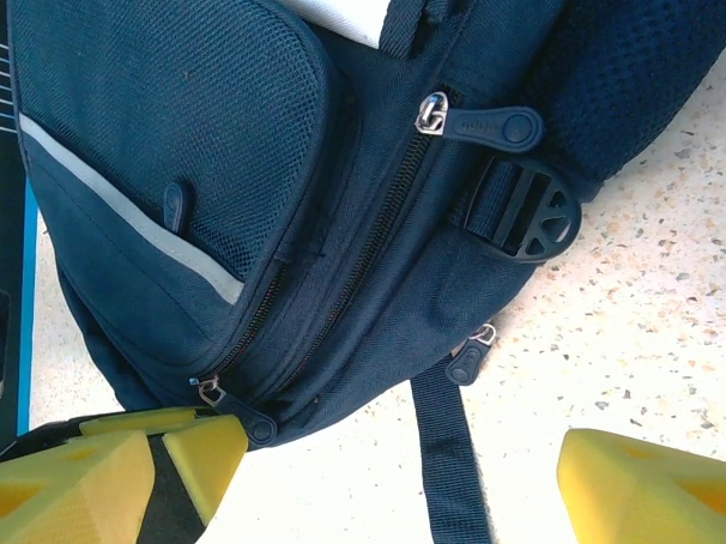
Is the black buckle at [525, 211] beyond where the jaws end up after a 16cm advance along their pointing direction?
No
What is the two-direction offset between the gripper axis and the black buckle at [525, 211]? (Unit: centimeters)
5.3 right, 2.7 up
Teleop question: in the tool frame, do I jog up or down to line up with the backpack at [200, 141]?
up
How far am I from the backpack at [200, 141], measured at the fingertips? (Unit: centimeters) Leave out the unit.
13.6
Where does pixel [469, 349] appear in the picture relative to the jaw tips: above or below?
Above
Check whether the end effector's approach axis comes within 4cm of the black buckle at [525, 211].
No
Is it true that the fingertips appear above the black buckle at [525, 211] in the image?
No
